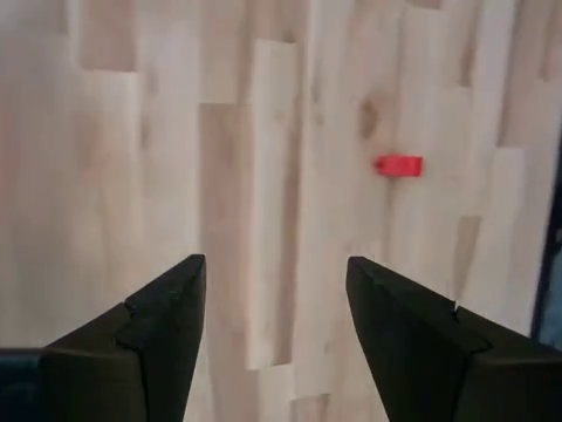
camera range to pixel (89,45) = 24.6 cm.
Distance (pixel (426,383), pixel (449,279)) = 37.7 cm.
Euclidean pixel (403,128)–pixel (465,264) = 16.8 cm.
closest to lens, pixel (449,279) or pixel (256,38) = Pixel (256,38).
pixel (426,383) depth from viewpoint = 7.2 cm.
